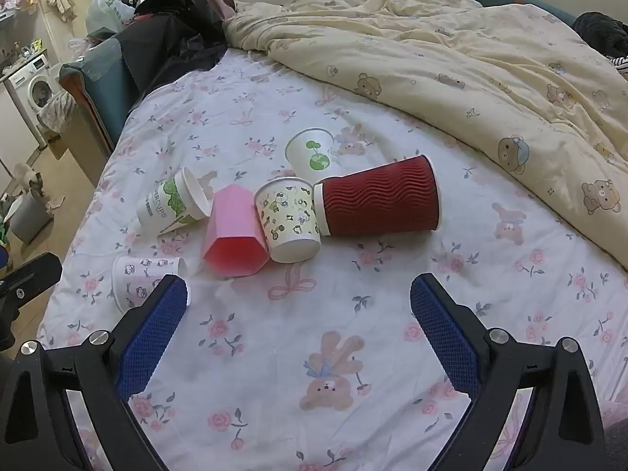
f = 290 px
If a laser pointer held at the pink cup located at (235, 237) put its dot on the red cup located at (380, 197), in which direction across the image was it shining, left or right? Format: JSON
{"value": "right"}
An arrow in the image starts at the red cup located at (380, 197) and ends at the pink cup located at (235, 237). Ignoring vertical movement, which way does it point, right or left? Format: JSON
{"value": "left"}
